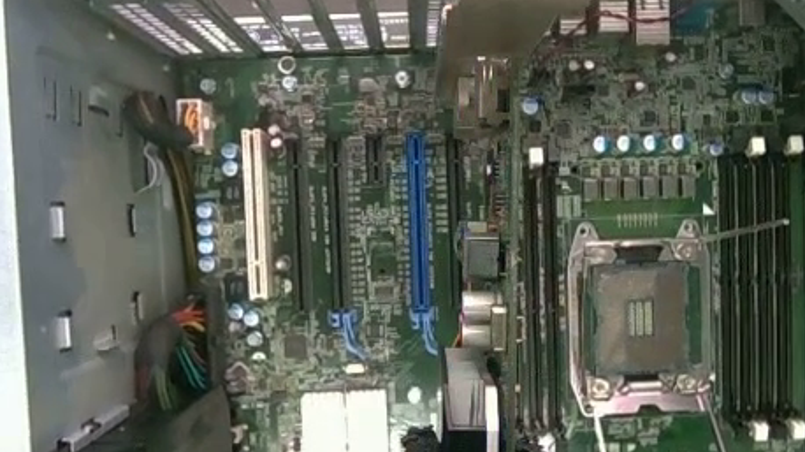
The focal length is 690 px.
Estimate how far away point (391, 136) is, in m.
0.359
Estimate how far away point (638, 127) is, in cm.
36.2
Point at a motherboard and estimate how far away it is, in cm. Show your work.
Location: (596, 231)
Endpoints: (202, 282), (798, 270)
Apparent size = √((798 − 202)² + (282 − 270)²) = 596 px
Actual size ≈ 31.3 cm
Depth = focal length × actual size ÷ apparent size = 690 × 31.3 ÷ 596 = 36.2 cm
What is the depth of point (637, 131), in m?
0.362
